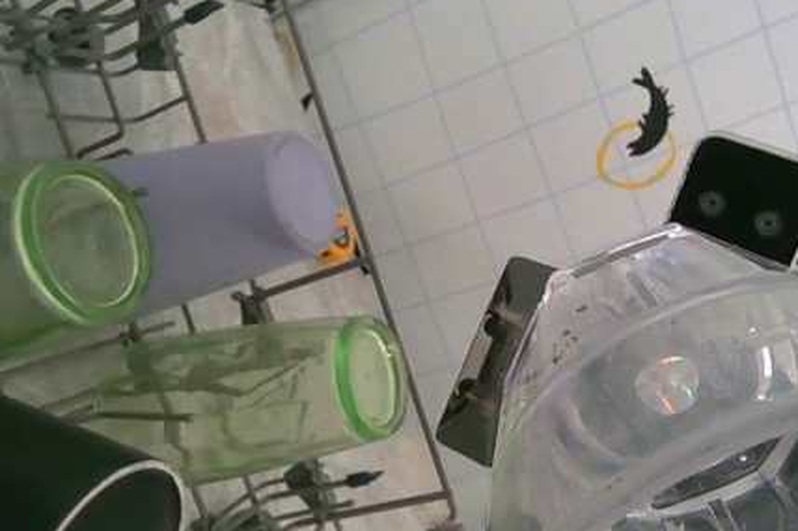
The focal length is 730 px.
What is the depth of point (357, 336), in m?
0.340
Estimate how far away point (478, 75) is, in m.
0.759
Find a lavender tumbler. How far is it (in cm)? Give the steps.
Pixel: (226, 198)
Endpoints: (211, 142), (248, 279)
Span in pixels = √((248 - 211)² + (279 - 142)²) = 142 px
Actual span ≈ 6.6 cm
Depth = focal length · actual span / span in pixels = 730 · 6.6 / 142 = 33.9 cm
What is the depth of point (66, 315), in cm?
26.3
